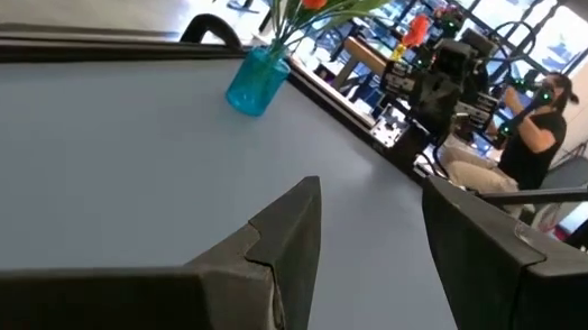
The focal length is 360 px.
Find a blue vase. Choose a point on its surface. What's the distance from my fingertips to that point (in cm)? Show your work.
Where the fingertips would meet: pixel (373, 194), depth ~ 11.0 cm
Blue vase: pixel (264, 70), depth ~ 53.3 cm
Ahead = object depth - fingertip depth = 53.3 - 11.0 = 42.3 cm
Right of the fingertips ~ -12.0 cm
Down from the fingertips ~ -10.9 cm
Straight-line distance = sqrt(ahead**2 + right**2 + down**2) = sqrt(42.3**2 + (-12.0)**2 + (-10.9)**2) = 45.3 cm
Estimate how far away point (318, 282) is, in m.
0.34
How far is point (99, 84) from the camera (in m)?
0.38
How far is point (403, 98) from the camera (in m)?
0.62
